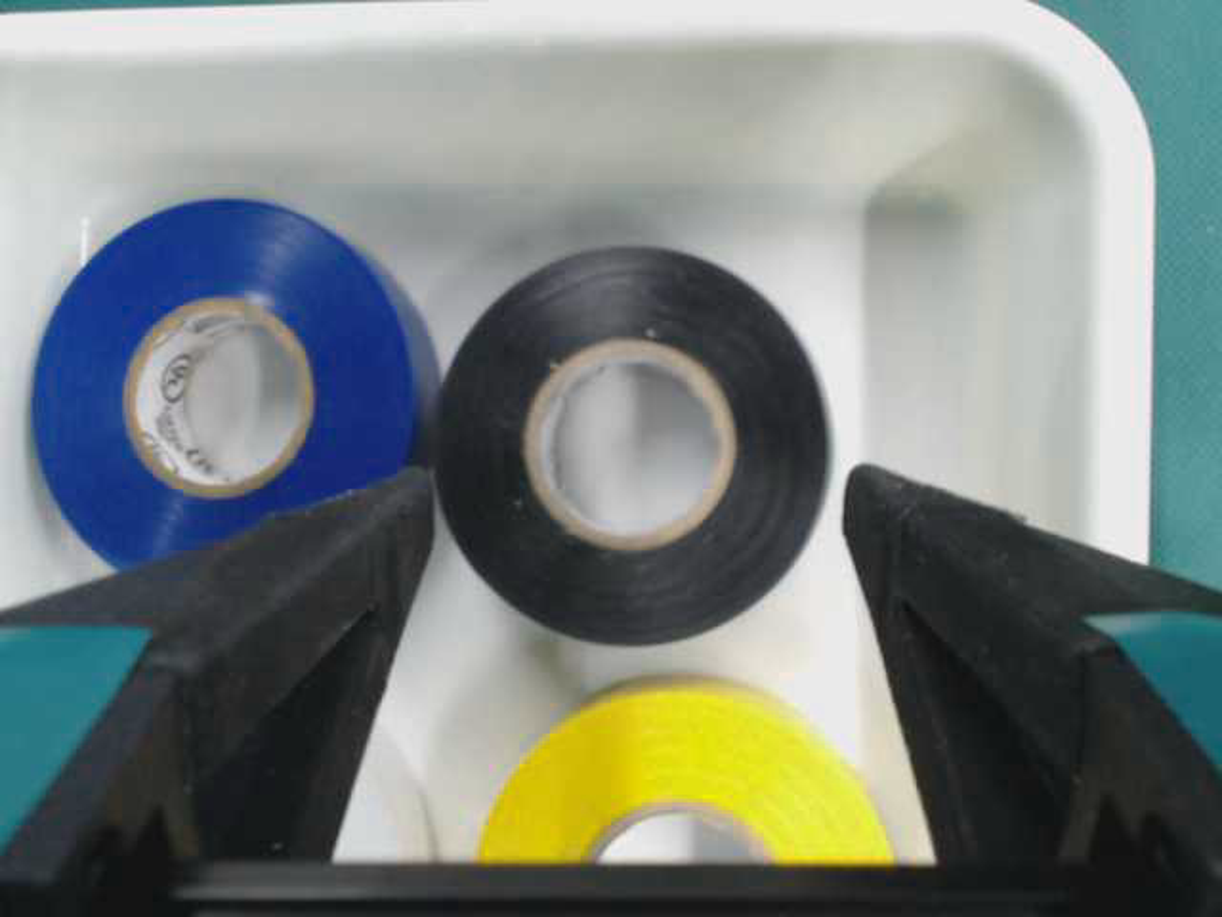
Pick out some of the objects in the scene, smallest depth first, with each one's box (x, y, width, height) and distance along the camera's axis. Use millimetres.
- yellow tape roll: [479, 682, 415, 182], 205 mm
- black tape roll: [437, 248, 392, 396], 206 mm
- blue tape roll: [32, 201, 405, 366], 220 mm
- white plastic tray: [0, 0, 1153, 860], 222 mm

